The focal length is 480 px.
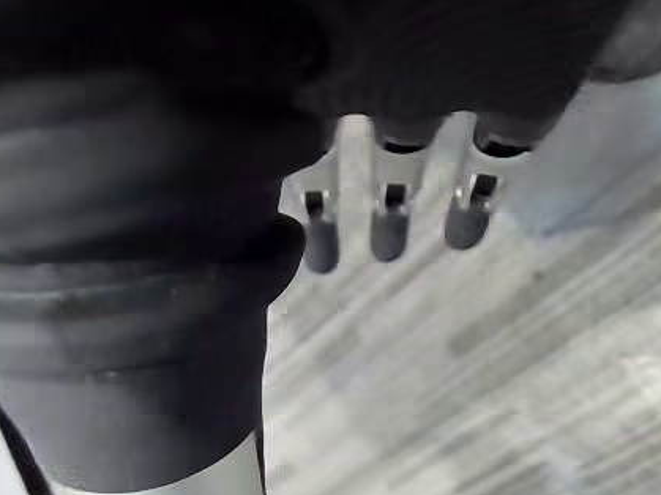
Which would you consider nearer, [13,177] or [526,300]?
[13,177]

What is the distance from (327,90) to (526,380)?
622 mm

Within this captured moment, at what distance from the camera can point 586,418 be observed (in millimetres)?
564

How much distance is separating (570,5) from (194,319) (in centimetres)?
8.5

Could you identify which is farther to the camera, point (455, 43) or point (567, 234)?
point (567, 234)

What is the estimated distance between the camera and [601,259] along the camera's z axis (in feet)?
1.857

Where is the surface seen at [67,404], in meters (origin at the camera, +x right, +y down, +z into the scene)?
(-0.051, 0.031, 0.095)

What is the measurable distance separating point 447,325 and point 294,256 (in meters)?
0.605

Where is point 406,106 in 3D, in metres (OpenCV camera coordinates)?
(0.015, -0.028, 0.100)

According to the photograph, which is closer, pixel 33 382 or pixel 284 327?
pixel 33 382

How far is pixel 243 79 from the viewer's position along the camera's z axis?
68 mm

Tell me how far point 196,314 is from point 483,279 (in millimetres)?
600

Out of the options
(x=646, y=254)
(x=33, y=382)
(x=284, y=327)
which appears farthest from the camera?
(x=284, y=327)

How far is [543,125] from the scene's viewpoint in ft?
0.354

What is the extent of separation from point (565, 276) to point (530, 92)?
1.845 feet

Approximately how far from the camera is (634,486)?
52.8 centimetres

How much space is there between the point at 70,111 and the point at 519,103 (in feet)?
0.260

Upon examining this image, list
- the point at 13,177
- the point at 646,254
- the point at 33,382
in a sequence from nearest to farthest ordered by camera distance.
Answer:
the point at 13,177, the point at 33,382, the point at 646,254

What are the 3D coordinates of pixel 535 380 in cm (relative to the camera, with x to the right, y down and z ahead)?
(27.4, 17.7, 60.1)

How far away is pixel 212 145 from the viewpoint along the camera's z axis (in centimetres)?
6.9

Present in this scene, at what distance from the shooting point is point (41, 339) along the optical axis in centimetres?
8.2

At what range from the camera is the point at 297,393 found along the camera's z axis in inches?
32.79

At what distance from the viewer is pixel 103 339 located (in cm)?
9.3
